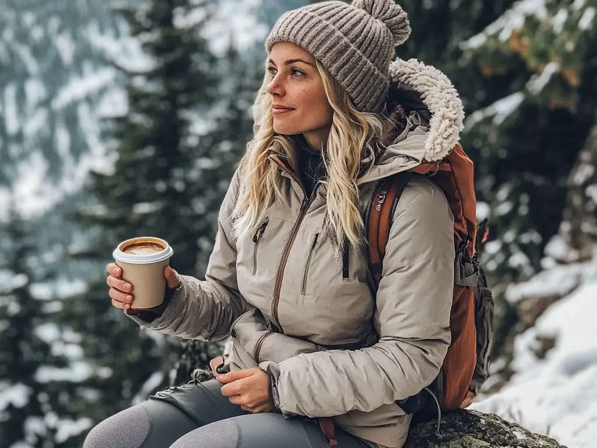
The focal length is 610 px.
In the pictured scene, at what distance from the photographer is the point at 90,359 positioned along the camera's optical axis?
13.1m

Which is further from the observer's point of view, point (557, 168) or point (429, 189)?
point (557, 168)

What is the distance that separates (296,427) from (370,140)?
1.03 m

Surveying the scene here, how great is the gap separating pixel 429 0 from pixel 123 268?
20.3 feet

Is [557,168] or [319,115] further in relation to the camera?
[557,168]

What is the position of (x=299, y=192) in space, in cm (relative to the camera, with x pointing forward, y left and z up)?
(222, 0, 11)

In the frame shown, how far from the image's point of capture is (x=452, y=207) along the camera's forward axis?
2.14 m

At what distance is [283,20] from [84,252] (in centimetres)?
1184

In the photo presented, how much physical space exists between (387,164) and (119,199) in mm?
11430

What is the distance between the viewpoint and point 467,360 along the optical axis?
2.22 m

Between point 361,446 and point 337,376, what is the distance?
34 centimetres

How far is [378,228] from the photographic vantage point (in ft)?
6.70

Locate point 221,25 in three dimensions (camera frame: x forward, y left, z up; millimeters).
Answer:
(15398, 1963, 5031)

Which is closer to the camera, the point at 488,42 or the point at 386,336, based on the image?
the point at 386,336

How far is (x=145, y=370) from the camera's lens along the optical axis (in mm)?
12281

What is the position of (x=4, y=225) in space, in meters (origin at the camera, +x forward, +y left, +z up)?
(15.38, 7.45, -0.04)

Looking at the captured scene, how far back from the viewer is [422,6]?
24.0 feet

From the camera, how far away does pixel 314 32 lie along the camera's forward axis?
6.97ft

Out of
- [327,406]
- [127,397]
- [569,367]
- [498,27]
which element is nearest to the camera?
[327,406]

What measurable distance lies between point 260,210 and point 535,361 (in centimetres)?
413

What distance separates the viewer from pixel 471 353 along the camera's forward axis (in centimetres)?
224

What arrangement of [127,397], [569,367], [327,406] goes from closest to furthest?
[327,406] → [569,367] → [127,397]

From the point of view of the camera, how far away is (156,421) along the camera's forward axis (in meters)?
2.23
